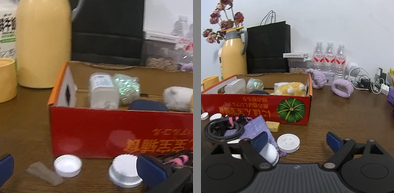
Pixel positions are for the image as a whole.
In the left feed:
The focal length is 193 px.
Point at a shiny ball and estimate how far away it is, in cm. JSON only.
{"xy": [126, 88], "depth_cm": 34.4}
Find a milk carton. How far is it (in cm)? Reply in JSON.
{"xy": [6, 29], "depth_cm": 48.6}
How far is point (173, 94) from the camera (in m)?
0.34
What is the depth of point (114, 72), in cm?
41.0
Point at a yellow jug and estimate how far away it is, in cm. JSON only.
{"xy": [46, 34], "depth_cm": 40.3}
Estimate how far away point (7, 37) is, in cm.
49.6
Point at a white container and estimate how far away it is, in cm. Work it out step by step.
Pixel: (101, 90)
Edges: (88, 91), (118, 91)
Size in pixels = 118 − 88 = 30 px
Real size ≈ 4.4 cm
Depth = focal length × real size / size in pixels = 193 × 4.4 / 30 = 28.3 cm
